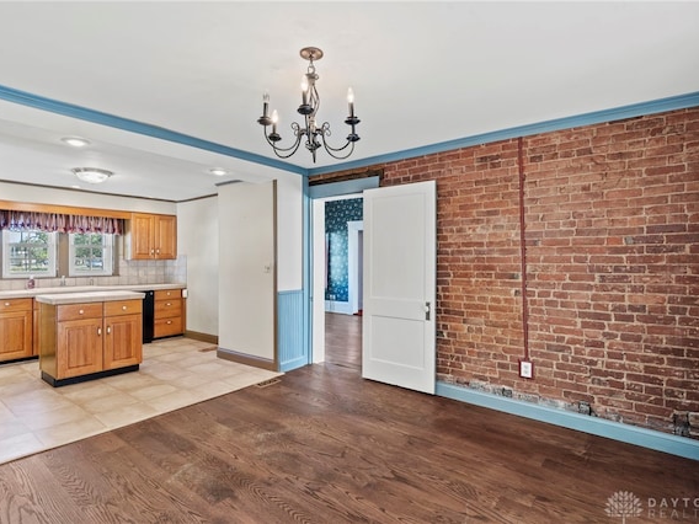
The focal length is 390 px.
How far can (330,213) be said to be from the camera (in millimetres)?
9897

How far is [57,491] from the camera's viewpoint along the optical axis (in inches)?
90.7

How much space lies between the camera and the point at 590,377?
309 cm

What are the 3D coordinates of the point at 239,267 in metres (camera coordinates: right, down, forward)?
(-1.47, 0.07, 5.14)

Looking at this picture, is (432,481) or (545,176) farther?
(545,176)

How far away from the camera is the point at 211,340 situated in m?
6.30

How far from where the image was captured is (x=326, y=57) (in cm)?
219

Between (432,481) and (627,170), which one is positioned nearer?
(432,481)

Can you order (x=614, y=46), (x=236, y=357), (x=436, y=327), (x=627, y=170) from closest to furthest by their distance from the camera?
(x=614, y=46), (x=627, y=170), (x=436, y=327), (x=236, y=357)

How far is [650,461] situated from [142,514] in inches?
127

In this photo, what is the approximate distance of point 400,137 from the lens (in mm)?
3679

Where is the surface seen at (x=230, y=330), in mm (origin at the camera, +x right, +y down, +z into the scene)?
(-1618, 930, 5245)

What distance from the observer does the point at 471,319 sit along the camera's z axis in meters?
3.71

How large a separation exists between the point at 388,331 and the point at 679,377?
7.85ft

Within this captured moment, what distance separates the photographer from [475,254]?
3.69 m

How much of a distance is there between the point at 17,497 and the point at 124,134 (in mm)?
2624

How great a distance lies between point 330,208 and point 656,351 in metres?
7.76

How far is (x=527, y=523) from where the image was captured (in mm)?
2019

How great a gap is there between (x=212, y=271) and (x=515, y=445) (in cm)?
502

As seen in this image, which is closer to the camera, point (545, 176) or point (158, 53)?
point (158, 53)

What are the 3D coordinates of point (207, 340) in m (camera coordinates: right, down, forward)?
(-2.35, 1.29, 6.36)

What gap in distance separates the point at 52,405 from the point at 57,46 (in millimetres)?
3164

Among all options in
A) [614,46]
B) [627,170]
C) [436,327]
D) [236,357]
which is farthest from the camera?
[236,357]
